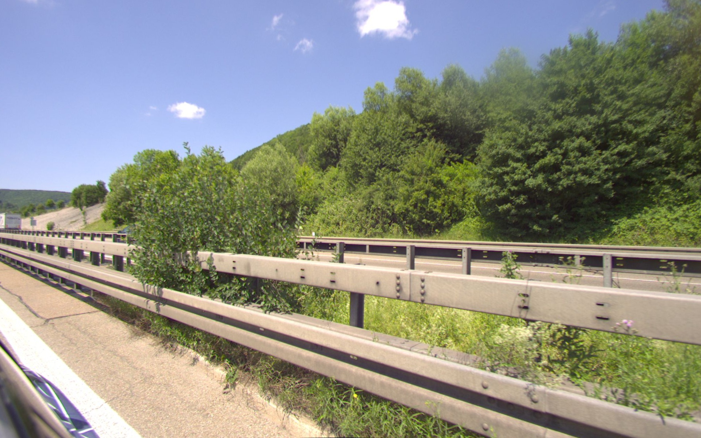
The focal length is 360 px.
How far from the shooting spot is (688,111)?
742 inches

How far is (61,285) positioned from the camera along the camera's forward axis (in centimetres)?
876

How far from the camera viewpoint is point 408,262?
15.9 ft

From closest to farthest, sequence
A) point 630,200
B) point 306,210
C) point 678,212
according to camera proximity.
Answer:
point 306,210 → point 678,212 → point 630,200

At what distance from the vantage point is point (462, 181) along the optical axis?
2683cm

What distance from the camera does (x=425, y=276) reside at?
1061cm

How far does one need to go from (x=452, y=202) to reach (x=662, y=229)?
11.6 m

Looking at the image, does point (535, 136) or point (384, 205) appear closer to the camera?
point (535, 136)

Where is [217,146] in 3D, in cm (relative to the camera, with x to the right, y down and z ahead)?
(-157, -85, 451)

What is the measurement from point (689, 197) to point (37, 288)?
26506 millimetres

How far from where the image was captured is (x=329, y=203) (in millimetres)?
38251

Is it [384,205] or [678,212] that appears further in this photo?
[384,205]

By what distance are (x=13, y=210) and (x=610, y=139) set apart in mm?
94575

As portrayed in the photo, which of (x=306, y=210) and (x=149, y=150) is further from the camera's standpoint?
(x=149, y=150)

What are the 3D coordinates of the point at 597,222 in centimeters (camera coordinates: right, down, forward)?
(1403, 23, 2024)

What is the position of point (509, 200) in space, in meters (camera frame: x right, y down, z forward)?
(10.62, -1.07, 23.55)

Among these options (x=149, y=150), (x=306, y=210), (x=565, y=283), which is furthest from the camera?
(x=149, y=150)

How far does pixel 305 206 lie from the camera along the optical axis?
5.05m

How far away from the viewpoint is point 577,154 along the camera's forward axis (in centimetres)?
1886

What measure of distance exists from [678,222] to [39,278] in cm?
2590

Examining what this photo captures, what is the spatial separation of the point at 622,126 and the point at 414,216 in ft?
42.0

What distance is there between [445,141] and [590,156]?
1412cm

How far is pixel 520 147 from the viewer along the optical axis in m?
21.2
